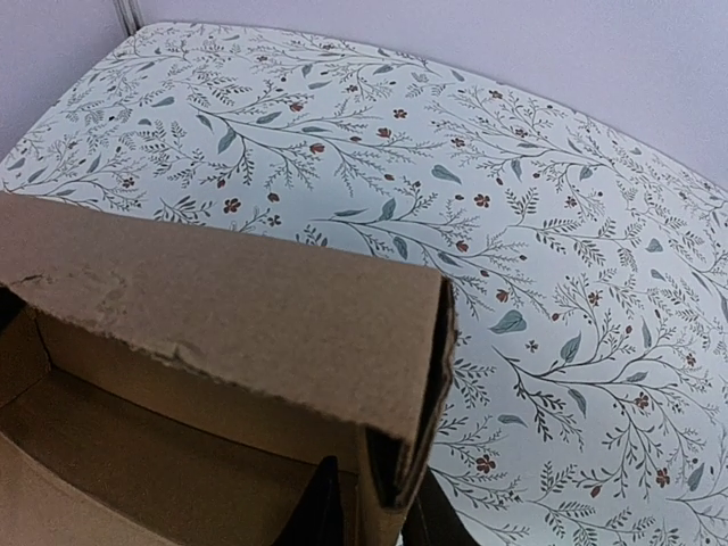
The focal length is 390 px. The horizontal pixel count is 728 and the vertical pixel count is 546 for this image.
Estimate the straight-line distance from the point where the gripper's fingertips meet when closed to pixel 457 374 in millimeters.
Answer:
198

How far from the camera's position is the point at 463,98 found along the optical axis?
439mm

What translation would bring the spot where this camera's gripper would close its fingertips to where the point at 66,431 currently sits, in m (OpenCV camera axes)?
(-0.126, 0.015, 0.026)

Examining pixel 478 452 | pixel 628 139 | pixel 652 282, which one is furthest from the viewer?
pixel 628 139

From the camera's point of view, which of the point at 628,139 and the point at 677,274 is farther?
the point at 628,139

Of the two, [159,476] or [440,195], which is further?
[440,195]

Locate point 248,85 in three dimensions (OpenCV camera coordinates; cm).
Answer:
(-14.3, -22.7, 42.6)

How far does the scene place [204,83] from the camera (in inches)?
16.84

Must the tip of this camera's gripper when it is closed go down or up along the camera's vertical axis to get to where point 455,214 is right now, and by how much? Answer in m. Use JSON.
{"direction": "up", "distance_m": 0.104}

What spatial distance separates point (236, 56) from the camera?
1.513 feet

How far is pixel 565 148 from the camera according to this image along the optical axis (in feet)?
1.353

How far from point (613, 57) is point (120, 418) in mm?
590

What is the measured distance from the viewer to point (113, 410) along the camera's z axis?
13.3 centimetres

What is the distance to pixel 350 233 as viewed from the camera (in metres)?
0.330

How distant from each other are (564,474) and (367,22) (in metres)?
0.568

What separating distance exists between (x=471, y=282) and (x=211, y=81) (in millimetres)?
398

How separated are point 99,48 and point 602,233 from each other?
32.06 inches

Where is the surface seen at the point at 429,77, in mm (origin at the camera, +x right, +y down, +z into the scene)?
(83, -248, 454)

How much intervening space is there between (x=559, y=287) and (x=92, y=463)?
354 mm

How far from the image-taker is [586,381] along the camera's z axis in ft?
0.915

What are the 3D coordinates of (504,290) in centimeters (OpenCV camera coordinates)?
(11.8, 1.7, 31.4)

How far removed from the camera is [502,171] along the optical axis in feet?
1.252

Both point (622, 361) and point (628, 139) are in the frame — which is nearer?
point (622, 361)

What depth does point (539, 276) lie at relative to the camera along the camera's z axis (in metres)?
0.323

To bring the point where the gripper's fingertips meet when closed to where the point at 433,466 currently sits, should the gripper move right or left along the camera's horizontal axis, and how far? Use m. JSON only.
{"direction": "right", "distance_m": 0.047}

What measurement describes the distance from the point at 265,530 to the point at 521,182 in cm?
37.8

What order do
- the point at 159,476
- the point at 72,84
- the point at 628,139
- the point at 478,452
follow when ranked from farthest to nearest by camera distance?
the point at 72,84, the point at 628,139, the point at 478,452, the point at 159,476
